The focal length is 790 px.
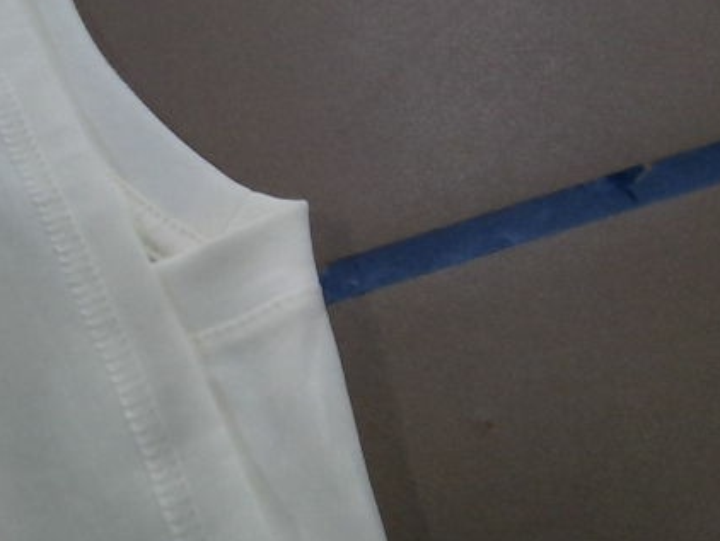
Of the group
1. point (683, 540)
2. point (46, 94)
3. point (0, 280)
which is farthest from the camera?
point (46, 94)

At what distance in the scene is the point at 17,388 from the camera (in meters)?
0.172

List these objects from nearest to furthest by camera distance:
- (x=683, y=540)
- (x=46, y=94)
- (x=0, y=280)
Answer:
(x=683, y=540) < (x=0, y=280) < (x=46, y=94)

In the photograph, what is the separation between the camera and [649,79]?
7.87 inches

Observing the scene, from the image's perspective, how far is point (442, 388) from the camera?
169 mm

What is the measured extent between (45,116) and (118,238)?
42 millimetres

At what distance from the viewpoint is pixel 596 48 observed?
0.204 metres

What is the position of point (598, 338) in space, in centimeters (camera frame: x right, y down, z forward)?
(5.1, 1.5, 17.3)

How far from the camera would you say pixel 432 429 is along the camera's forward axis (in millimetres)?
166

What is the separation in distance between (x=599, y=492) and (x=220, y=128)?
0.123m

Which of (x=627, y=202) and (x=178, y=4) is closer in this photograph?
(x=627, y=202)

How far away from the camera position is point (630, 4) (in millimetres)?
208

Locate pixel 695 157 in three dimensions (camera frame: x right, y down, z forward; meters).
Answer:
(0.077, -0.026, 0.191)

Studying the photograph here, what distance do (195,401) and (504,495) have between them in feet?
0.222

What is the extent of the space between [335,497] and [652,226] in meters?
0.094

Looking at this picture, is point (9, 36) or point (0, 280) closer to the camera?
point (0, 280)

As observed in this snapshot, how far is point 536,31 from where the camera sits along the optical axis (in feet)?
0.678

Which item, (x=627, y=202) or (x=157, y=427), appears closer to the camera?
(x=157, y=427)

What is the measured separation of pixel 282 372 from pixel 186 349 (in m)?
0.023

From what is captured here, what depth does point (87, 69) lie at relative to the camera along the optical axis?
206 mm

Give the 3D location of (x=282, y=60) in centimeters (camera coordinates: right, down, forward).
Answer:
(-2.0, -5.5, 20.8)

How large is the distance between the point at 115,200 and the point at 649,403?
0.130 meters

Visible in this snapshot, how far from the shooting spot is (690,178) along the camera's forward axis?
18.9 centimetres
